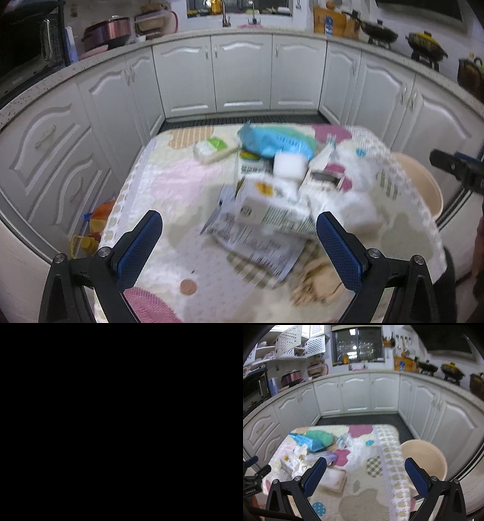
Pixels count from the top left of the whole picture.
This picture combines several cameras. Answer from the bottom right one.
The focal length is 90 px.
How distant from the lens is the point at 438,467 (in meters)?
0.329

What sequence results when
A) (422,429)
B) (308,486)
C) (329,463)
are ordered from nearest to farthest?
(308,486) → (329,463) → (422,429)

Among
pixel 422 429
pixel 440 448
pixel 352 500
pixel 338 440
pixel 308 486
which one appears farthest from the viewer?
pixel 422 429

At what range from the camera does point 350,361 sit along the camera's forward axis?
1.537 metres

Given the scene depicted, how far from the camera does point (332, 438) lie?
316 mm

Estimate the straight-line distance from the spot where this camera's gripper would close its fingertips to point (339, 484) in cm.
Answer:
12.8

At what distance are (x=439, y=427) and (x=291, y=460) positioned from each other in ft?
2.868

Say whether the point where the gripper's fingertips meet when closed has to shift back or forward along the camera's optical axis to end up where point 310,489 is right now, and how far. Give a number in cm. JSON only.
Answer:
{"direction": "back", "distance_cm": 6.6}

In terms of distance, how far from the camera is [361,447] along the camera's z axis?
32.8 centimetres

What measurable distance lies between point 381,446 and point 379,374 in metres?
1.253

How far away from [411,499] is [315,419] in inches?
62.04

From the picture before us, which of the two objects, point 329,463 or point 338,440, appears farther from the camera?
point 338,440

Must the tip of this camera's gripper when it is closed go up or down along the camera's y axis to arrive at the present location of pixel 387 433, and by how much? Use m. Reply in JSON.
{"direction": "up", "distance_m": 0.031}

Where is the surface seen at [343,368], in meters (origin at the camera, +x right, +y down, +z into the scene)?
(-0.421, -1.283, 1.513)

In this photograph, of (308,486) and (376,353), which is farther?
(376,353)

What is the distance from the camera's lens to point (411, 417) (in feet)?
3.394

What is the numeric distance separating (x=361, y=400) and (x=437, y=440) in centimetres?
121.4

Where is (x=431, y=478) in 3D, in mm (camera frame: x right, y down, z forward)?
(62, 42, 62)

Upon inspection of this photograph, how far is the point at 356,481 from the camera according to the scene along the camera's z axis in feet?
0.753

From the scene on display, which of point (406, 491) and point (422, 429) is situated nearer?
point (406, 491)

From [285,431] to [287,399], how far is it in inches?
13.53

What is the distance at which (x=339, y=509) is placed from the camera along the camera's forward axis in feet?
0.535

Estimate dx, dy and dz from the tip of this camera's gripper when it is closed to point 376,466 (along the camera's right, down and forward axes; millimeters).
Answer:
(35, 64, 133)

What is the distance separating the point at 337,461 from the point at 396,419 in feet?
4.313

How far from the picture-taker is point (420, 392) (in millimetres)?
742

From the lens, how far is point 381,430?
1.274 ft

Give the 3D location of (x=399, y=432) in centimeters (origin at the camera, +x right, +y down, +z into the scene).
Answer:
(47.1, 0.2, 117.2)
